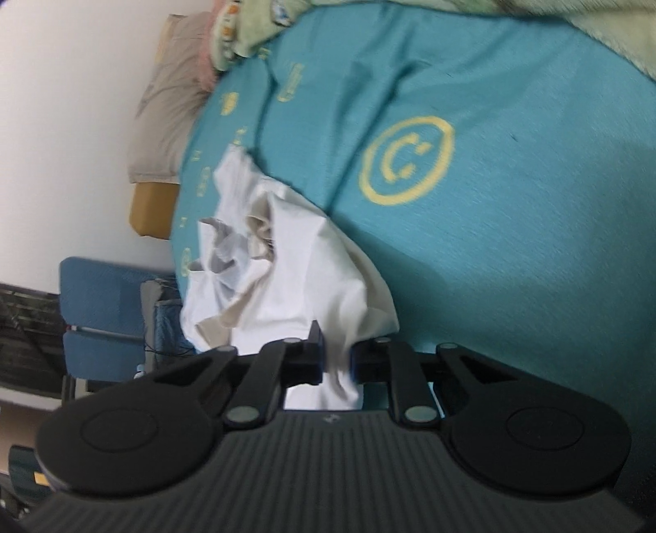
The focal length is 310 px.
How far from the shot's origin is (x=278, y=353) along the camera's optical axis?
0.293 feet

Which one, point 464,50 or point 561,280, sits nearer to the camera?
point 561,280

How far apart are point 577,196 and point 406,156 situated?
0.380ft

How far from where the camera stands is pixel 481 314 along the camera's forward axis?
0.138 metres

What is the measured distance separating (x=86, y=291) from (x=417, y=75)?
153.5 centimetres

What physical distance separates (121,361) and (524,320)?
170.9 centimetres

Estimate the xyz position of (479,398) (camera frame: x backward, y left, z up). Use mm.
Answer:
(-58, -33, -33)

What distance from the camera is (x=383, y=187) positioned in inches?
8.13

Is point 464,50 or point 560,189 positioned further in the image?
point 464,50

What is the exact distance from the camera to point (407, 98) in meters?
0.215

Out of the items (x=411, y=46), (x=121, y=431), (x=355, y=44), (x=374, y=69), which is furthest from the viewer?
(x=355, y=44)

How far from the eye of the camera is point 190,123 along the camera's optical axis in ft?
2.872

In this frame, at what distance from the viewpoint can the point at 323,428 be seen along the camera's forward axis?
53 millimetres

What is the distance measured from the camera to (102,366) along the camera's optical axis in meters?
1.180

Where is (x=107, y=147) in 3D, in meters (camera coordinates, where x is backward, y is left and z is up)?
(-0.942, 0.927, 0.440)

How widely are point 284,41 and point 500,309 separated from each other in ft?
1.843

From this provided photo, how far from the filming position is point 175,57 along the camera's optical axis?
0.811 meters

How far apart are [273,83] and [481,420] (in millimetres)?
564

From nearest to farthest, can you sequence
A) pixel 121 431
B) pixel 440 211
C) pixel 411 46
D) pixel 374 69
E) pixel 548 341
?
pixel 121 431 → pixel 548 341 → pixel 440 211 → pixel 411 46 → pixel 374 69

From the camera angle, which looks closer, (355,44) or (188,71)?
(355,44)

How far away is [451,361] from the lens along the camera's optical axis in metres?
0.081

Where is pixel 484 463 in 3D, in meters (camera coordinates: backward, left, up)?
(-0.039, -0.026, -0.036)
